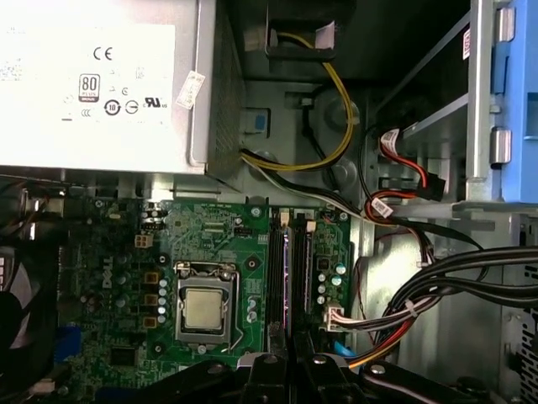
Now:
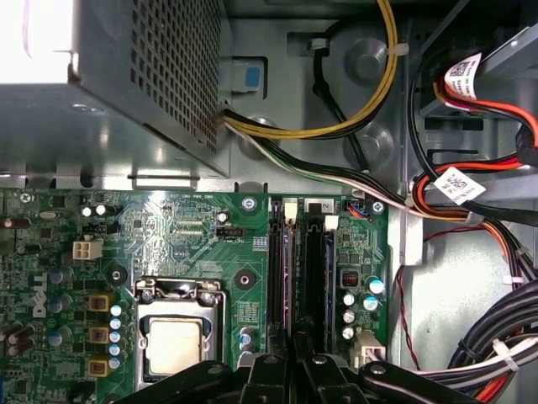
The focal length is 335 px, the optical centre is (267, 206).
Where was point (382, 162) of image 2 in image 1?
[348, 184]
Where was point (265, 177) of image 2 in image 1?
[266, 193]
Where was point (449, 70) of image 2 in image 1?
[383, 135]
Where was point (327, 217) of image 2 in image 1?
[308, 222]
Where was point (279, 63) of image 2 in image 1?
[278, 113]
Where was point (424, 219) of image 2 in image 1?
[375, 225]
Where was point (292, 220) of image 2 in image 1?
[286, 224]
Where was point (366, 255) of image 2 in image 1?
[335, 248]
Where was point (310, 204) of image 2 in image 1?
[298, 214]
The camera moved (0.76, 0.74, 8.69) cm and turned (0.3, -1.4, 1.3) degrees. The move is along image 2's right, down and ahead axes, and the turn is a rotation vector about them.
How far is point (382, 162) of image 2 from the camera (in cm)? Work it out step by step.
Same point in image 1: (348, 184)
Lens distortion: small
With the camera's turn undone = (348, 184) rotated by (-0.3, 1.4, -1.3) degrees = (356, 184)
Disparity in x = 356 − 382 = -26 px
Pixels from centre = 356 − 267 = 89 px
Depth = (focal length × move right − pixels from centre × move ahead) ÷ disparity = (335 × 0.76 − 89 × 8.69) ÷ (-26) = (254.6 − 773.41) ÷ (-26) = -518.81 ÷ (-26) = 20.0 cm
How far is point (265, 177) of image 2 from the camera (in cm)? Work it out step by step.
Same point in image 1: (266, 193)
Lens distortion: small
With the camera's turn undone = (266, 193) rotated by (-0.3, 1.4, -1.3) degrees = (274, 195)
Disparity in y = 195 − 177 = 18 px
Pixels from centre = 195 − 206 = -11 px
Depth = (focal length × move down − pixels from centre × move ahead) ÷ disparity = (335 × 0.74 − (-11) × 8.69) ÷ 18 = (247.9 − (-95.59)) ÷ 18 = 343.49 ÷ 18 = 19.1 cm
